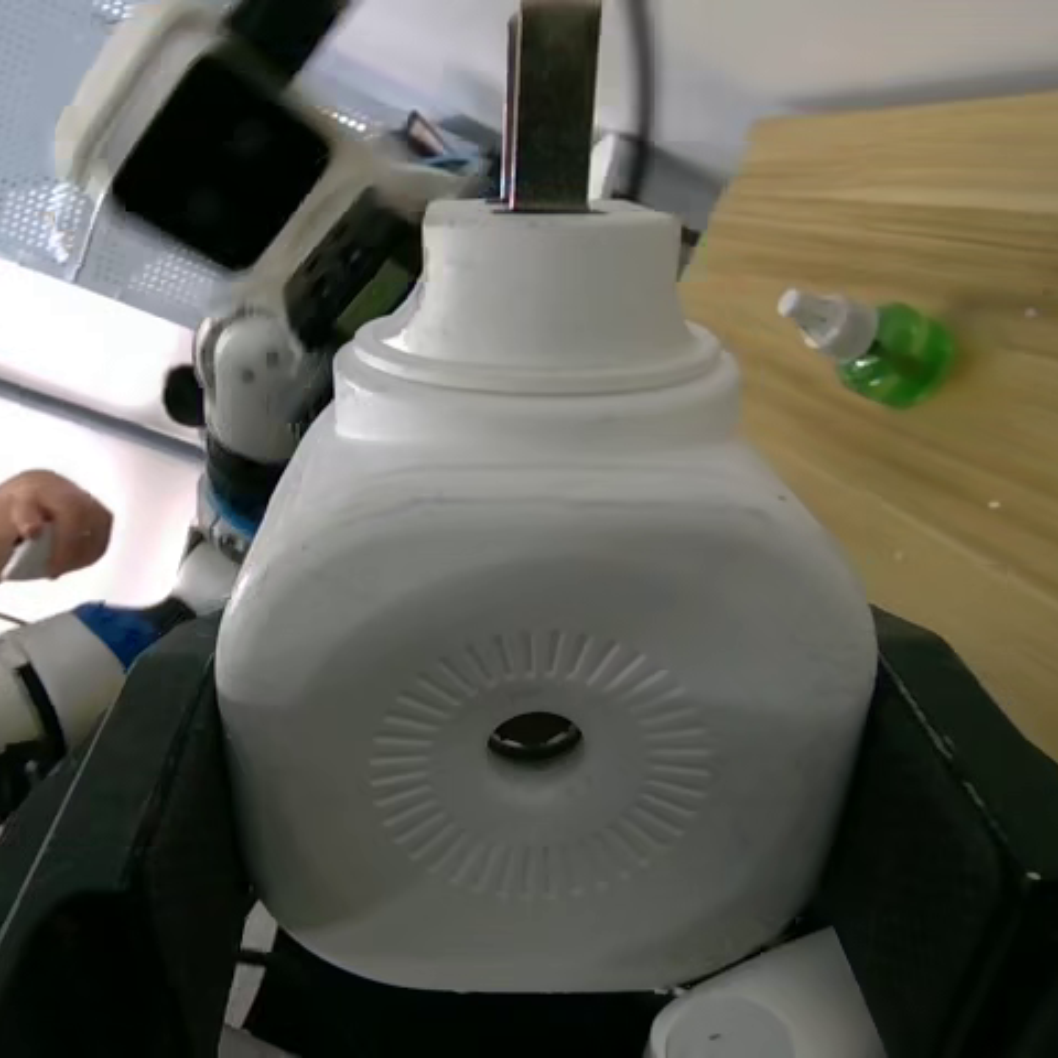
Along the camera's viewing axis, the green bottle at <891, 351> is 39.3 cm out.
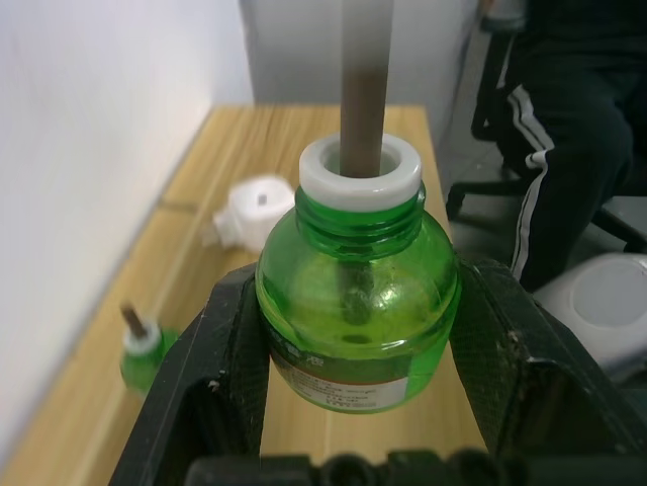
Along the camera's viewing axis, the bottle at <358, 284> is 7.2 cm out.
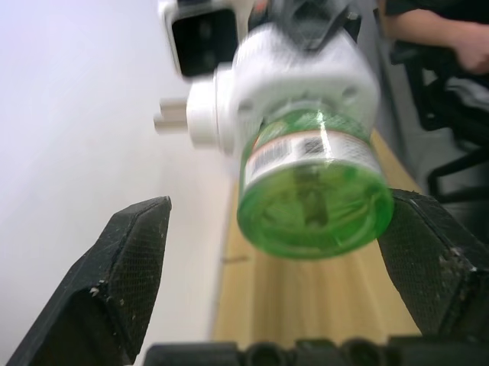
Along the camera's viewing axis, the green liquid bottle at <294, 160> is 8.0 cm out.
